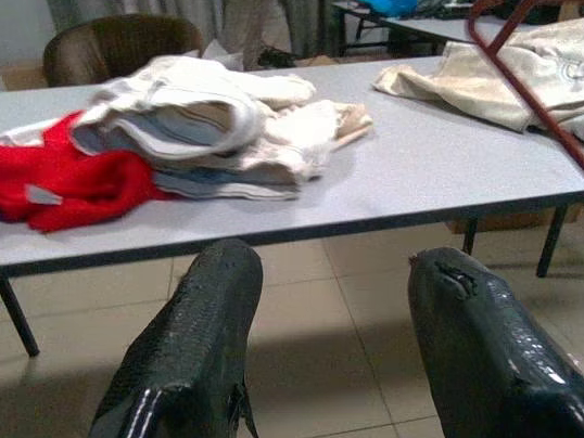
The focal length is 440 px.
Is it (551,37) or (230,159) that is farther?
(551,37)

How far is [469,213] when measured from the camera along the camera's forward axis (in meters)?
0.428

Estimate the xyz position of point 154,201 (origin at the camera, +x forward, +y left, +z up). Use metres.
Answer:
(0.460, 0.143, 0.017)

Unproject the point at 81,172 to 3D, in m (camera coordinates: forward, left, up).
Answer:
(0.428, 0.203, 0.044)

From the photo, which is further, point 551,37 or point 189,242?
point 551,37

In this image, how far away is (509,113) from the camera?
60.8cm

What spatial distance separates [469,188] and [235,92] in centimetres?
25.4

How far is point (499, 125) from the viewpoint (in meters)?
0.619

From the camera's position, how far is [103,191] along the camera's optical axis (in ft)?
1.409

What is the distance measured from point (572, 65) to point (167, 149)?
62.2 centimetres

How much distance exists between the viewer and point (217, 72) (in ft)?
1.567

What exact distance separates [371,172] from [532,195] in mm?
164

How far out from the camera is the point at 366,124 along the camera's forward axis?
1.929 ft

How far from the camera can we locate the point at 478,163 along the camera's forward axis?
1.659 feet

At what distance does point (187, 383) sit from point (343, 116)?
55.3cm

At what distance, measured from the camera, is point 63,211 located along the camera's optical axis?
0.410 meters

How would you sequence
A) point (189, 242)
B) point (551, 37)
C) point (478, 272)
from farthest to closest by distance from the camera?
point (551, 37), point (189, 242), point (478, 272)

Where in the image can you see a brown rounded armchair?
(112, 44)
